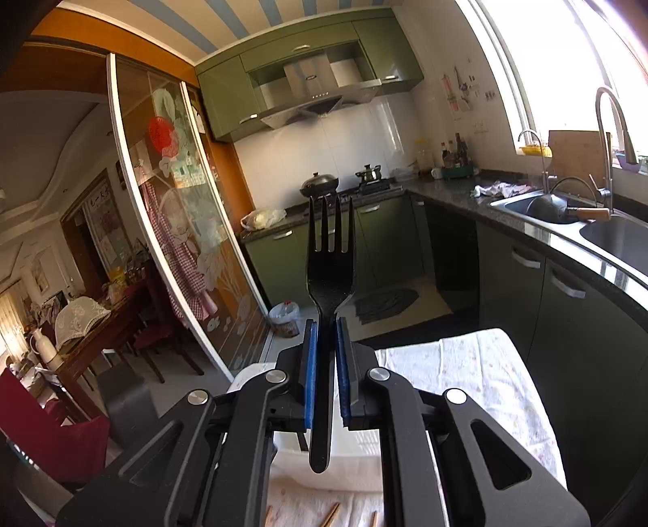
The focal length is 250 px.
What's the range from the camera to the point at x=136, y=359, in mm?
2159 mm.

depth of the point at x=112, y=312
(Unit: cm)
140.6 cm.

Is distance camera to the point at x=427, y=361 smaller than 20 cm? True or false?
False.

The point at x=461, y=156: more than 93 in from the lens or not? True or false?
False.

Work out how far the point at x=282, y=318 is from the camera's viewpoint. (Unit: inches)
71.2 in.

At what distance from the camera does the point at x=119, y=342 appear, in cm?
167.0 cm.

